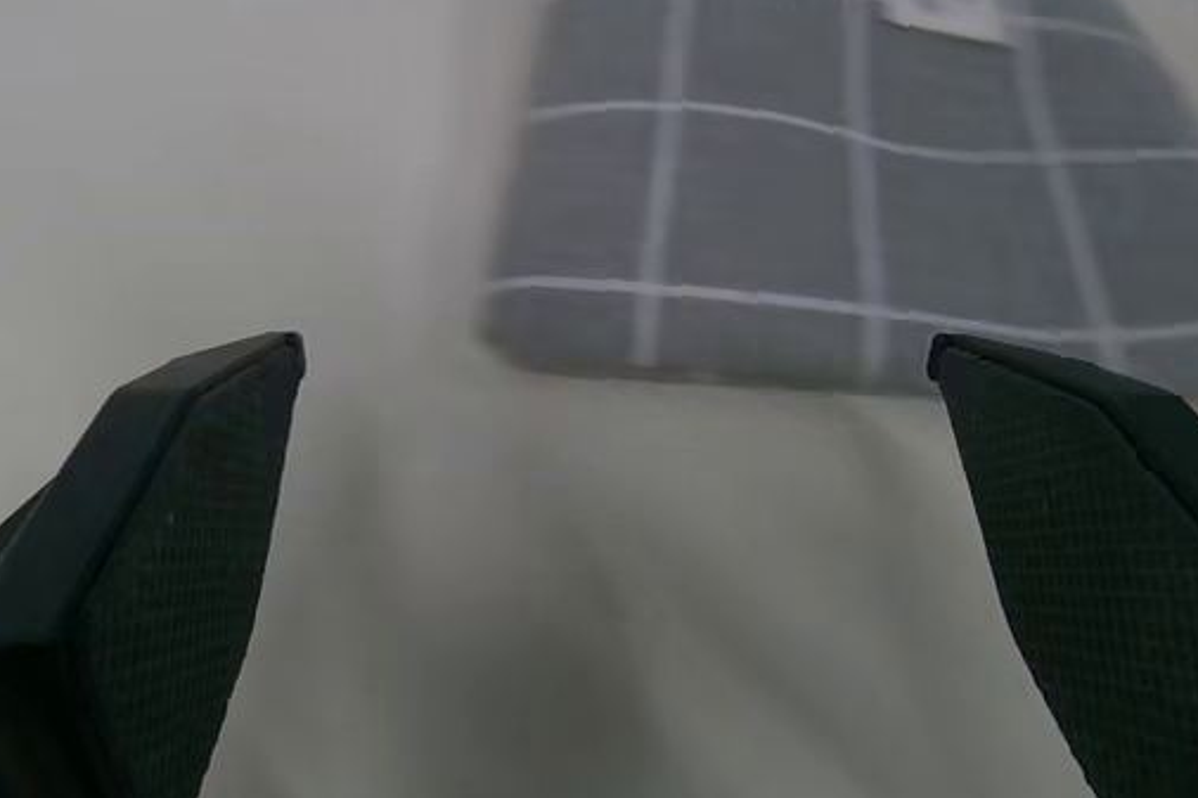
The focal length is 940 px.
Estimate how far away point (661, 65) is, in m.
0.178
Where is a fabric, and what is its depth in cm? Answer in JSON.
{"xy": [775, 185], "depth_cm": 15.7}
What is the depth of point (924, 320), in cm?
14.1
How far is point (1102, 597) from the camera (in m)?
0.071
